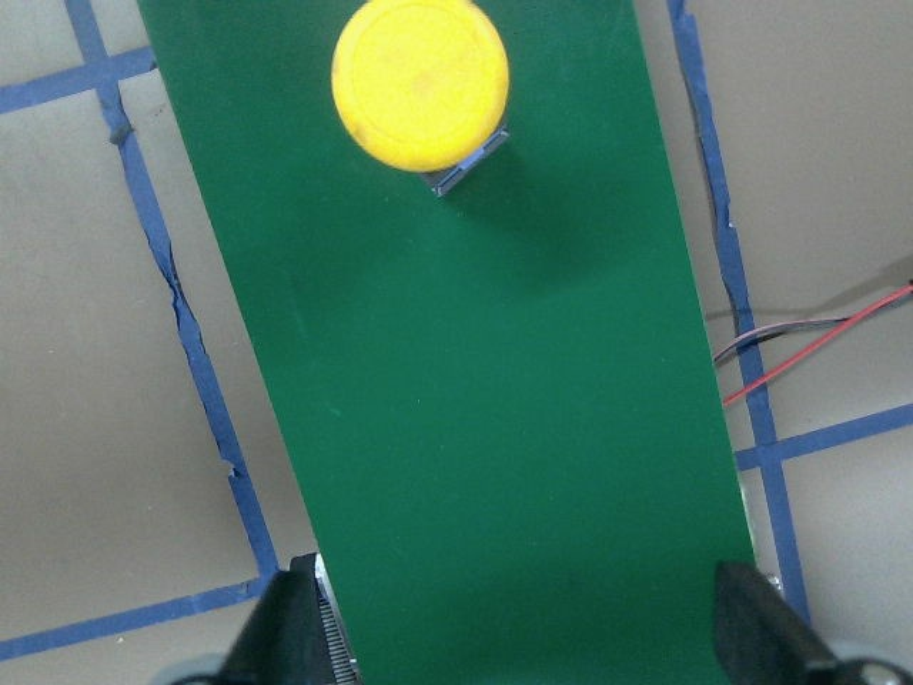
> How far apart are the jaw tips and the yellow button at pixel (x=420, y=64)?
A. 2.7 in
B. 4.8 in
B
